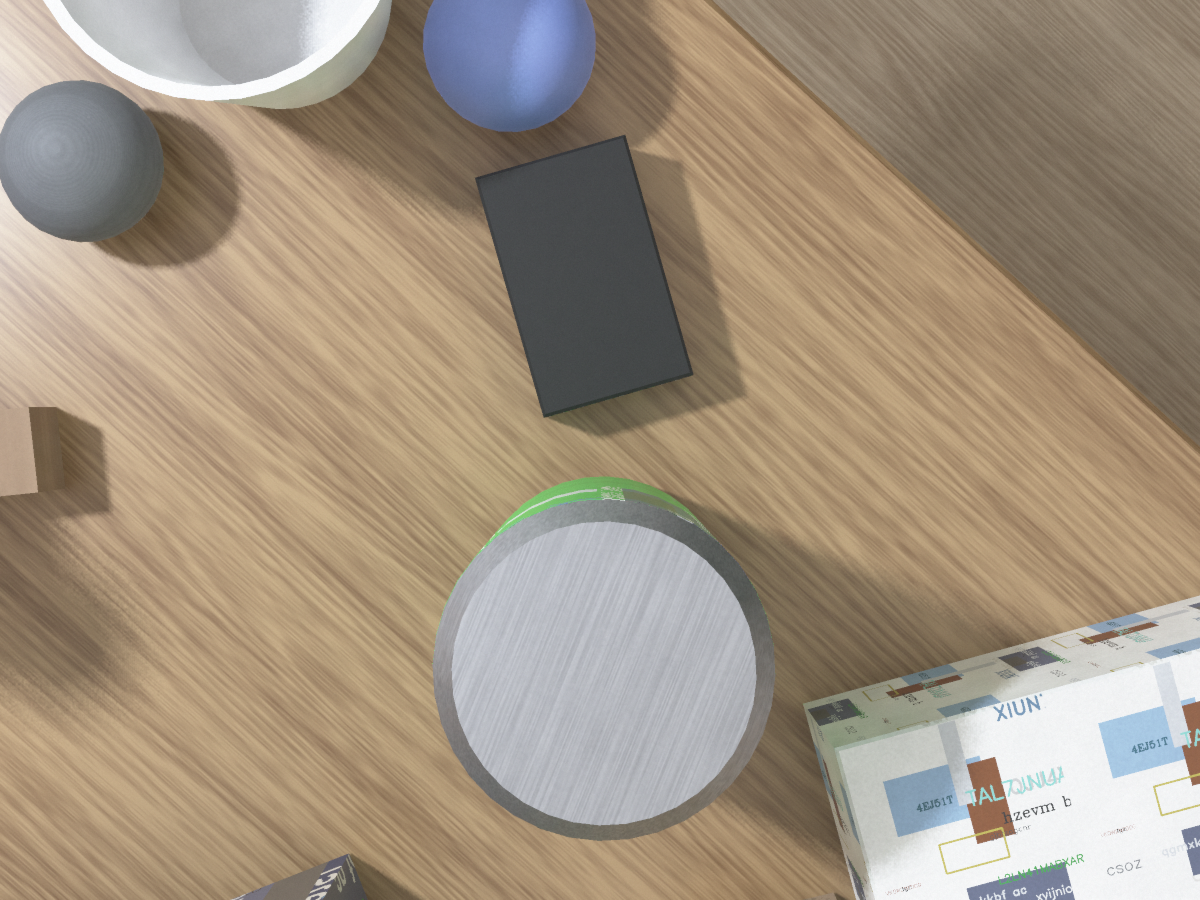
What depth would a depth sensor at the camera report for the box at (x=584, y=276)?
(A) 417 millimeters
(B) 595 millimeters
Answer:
(A) 417 millimeters
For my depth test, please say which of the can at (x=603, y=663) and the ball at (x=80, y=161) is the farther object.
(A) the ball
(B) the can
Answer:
(A) the ball
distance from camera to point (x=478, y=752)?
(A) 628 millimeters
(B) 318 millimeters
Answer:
(B) 318 millimeters
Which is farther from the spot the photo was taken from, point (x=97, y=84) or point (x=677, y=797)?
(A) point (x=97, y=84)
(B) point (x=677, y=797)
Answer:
(A) point (x=97, y=84)
